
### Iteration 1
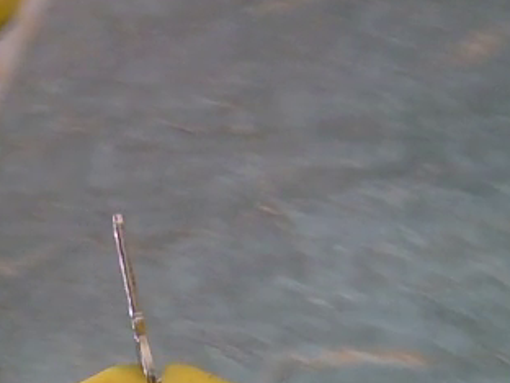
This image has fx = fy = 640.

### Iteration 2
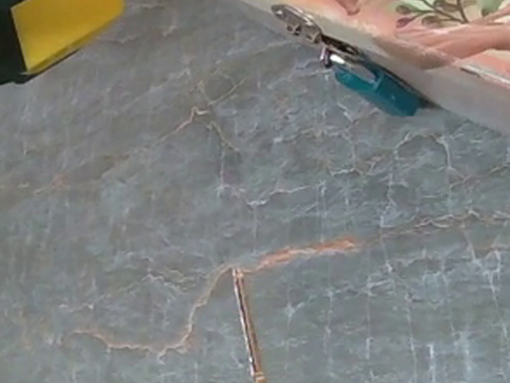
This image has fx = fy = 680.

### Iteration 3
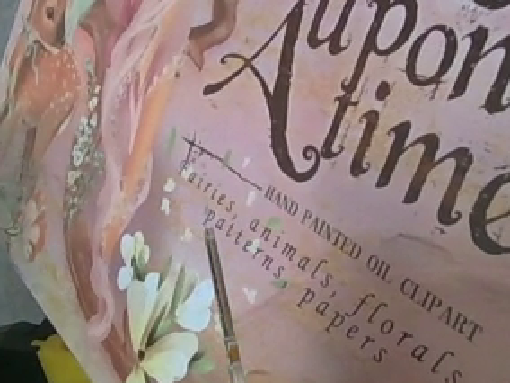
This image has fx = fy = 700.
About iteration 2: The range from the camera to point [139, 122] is 39.8 cm.
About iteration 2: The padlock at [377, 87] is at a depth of 23.9 cm.
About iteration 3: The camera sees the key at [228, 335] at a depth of 11.5 cm.
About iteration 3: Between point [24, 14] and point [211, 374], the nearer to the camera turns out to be point [211, 374].
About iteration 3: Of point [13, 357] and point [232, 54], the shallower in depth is point [232, 54].
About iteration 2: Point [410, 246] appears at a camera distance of 25.7 cm.
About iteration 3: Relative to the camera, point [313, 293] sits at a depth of 10.4 cm.
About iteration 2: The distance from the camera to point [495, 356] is 22.4 cm.
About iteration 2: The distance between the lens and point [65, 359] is 38.2 cm.
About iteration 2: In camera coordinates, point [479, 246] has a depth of 23.8 cm.
